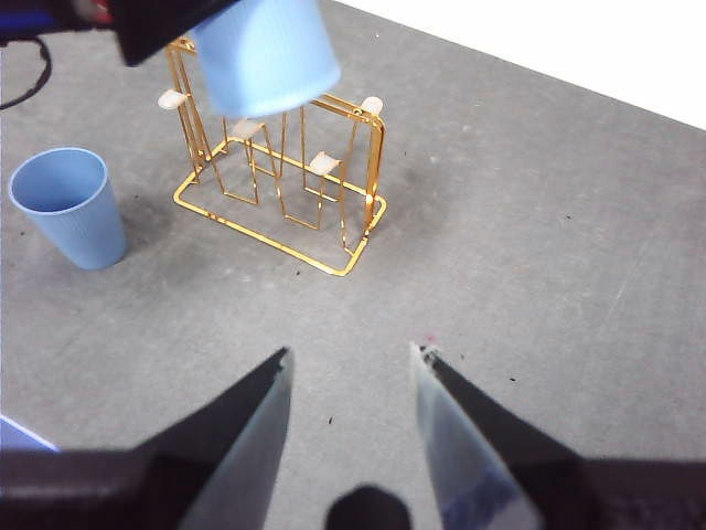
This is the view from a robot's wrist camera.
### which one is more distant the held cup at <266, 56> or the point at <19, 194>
point at <19, 194>

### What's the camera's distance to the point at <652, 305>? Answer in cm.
55.7

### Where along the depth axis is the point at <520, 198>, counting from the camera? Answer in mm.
631

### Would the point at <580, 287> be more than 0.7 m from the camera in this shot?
no

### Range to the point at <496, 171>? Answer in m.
0.655

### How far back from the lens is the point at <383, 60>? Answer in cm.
76.6

